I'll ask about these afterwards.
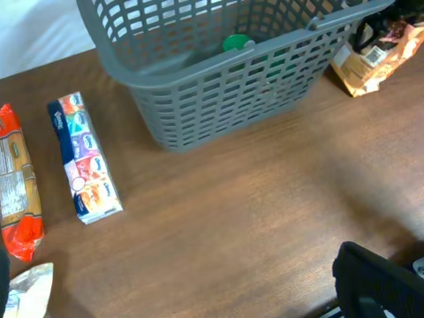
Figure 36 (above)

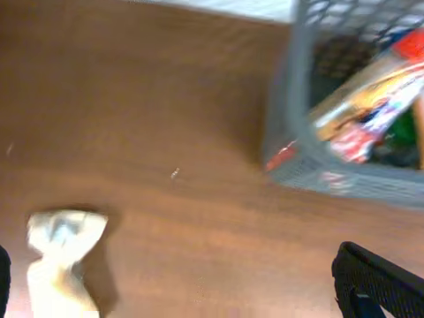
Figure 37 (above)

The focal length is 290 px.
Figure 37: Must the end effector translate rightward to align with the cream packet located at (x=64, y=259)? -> no
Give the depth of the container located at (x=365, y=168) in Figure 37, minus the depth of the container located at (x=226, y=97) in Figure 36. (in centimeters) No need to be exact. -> -18 centimetres
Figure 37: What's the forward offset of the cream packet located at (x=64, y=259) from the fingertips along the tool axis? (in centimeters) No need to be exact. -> 26 centimetres
